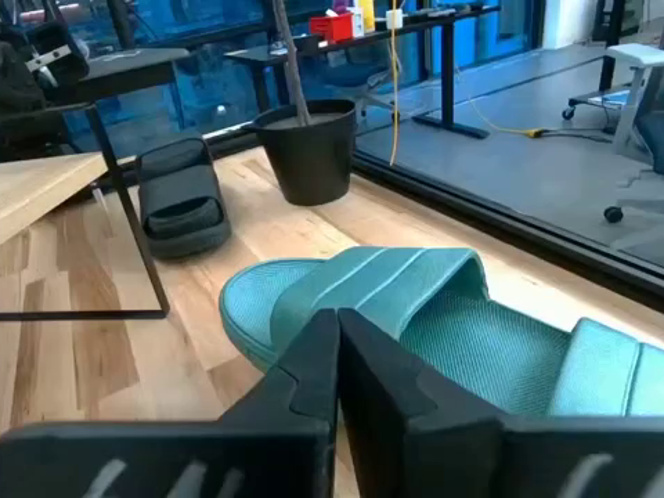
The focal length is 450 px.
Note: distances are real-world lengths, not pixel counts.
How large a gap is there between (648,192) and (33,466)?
7.909 feet

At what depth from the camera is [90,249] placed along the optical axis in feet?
1.683

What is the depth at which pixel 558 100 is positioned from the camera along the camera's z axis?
3.787 m

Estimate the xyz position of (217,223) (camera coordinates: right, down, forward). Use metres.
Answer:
(-0.120, -0.027, 0.463)

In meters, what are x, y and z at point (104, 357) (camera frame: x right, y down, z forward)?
(-0.182, 0.087, 0.344)

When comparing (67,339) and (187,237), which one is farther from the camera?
(187,237)

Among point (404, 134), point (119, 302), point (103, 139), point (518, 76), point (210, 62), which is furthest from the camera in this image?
point (518, 76)

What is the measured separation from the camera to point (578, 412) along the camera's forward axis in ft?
0.582

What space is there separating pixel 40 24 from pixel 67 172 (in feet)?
1.005

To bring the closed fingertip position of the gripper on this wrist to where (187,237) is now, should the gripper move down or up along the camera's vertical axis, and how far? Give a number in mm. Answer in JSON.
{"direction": "up", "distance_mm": 30}

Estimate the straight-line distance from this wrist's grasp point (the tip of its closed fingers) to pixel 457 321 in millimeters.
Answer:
162

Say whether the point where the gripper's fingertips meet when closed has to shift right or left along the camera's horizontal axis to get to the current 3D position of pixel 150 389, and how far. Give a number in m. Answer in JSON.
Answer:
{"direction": "left", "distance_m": 0.131}

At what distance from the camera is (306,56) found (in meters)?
2.427

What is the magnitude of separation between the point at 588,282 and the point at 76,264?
49.7 cm

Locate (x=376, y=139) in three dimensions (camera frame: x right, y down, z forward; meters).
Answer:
(0.356, -0.887, 3.671)

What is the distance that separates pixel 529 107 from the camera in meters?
3.726

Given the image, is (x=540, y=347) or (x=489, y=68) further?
(x=489, y=68)

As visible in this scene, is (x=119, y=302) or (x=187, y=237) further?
(x=187, y=237)

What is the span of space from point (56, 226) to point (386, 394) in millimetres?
649

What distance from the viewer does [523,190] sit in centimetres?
255.9

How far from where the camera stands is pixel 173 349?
1.123ft

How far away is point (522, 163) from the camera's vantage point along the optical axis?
2860mm

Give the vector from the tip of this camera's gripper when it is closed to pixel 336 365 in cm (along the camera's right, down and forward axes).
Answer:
(-0.1, 0.1, -3.2)

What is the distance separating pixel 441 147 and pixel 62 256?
311.6 cm

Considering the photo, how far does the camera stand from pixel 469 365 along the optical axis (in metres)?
0.228

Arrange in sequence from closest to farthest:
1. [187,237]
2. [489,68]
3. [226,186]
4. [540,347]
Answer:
[540,347], [187,237], [226,186], [489,68]

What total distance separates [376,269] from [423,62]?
4.716 metres
